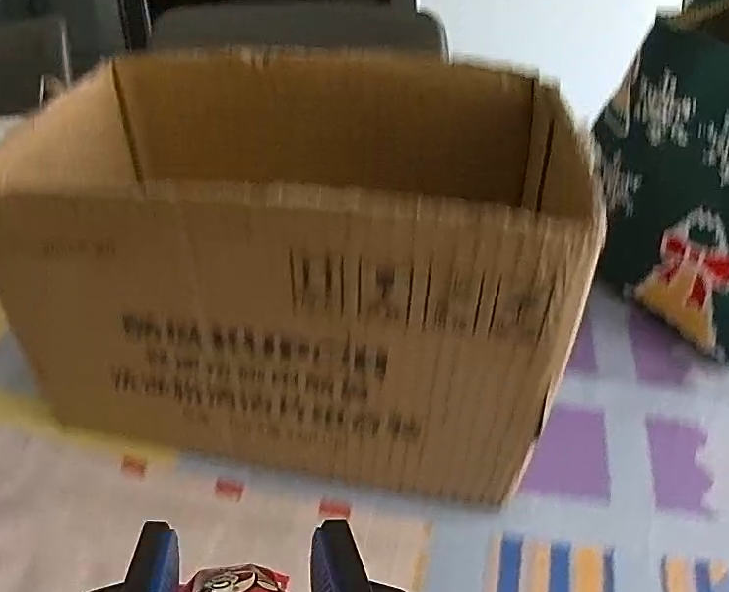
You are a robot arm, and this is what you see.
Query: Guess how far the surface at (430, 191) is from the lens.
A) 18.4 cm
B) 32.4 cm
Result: B) 32.4 cm
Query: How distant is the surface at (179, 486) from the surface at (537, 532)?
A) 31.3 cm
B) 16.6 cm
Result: B) 16.6 cm
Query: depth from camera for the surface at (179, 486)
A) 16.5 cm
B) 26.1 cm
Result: B) 26.1 cm
